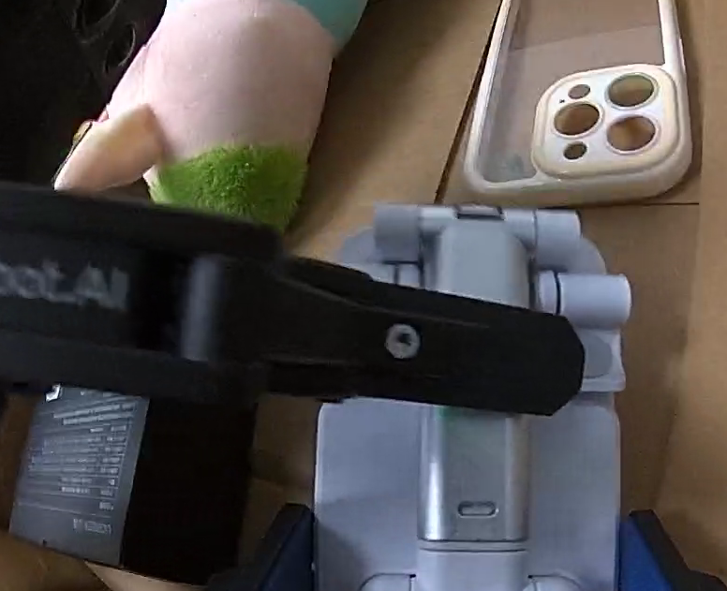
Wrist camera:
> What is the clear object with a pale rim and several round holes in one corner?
It is a phone case with camera cutouts.
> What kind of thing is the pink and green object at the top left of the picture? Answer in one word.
Plush
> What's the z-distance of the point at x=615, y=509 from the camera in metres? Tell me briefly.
About 0.098 metres from the camera.
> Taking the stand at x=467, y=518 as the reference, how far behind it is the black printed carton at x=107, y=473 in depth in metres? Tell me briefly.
Something like 0.064 metres.
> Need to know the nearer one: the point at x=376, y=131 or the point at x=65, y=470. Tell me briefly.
The point at x=65, y=470 is the nearer one.
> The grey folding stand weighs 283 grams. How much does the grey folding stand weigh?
283 grams
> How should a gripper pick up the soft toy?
Squeeze gently around its body.
